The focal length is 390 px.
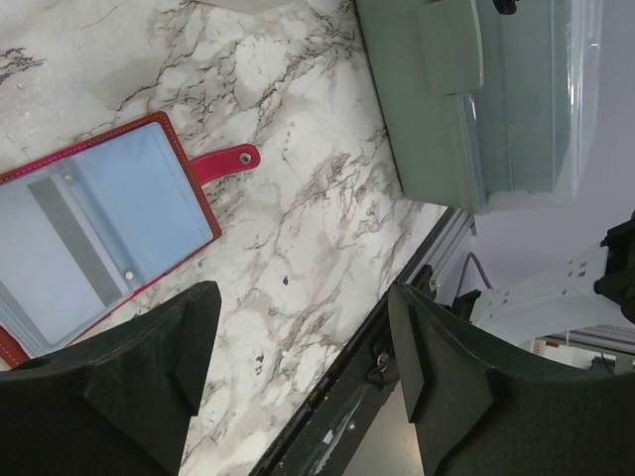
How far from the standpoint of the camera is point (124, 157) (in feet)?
0.822

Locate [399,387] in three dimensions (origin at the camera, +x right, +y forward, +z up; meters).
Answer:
(0.124, 0.613, -0.228)

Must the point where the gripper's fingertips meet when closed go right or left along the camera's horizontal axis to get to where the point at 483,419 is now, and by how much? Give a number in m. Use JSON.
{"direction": "right", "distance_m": 0.035}

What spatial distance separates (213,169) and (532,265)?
69.4 centimetres

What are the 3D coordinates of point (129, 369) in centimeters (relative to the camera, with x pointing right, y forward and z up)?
(-4.0, 8.1, -2.7)

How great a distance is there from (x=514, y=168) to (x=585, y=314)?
180 mm

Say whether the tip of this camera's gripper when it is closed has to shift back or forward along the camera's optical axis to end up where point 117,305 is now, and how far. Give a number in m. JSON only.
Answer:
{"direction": "forward", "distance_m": 0.107}

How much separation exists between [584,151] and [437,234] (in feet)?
0.899

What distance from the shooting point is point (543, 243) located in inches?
28.81

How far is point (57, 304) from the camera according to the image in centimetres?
22.6

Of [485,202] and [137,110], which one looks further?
[485,202]

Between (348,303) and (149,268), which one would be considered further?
(348,303)

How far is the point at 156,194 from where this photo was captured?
268 mm

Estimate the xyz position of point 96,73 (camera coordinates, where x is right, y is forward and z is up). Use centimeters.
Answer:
(-14.1, 24.2, 10.6)

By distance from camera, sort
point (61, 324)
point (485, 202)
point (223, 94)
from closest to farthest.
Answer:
point (61, 324) < point (223, 94) < point (485, 202)

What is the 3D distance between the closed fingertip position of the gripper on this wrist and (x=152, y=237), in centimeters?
16.5

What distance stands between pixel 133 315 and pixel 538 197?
1.444ft

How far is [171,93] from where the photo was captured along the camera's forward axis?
28.1 cm

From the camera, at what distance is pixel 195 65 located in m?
0.294

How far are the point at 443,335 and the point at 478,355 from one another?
1.3 centimetres

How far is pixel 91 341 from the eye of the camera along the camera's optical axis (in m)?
0.087

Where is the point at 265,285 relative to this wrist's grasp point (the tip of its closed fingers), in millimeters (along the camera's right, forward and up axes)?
(-46, 224, -22)

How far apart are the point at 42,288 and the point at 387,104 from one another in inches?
16.23

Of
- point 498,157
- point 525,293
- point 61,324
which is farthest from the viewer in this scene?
point 498,157

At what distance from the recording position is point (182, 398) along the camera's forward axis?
11.2cm

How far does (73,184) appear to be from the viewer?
0.753 feet
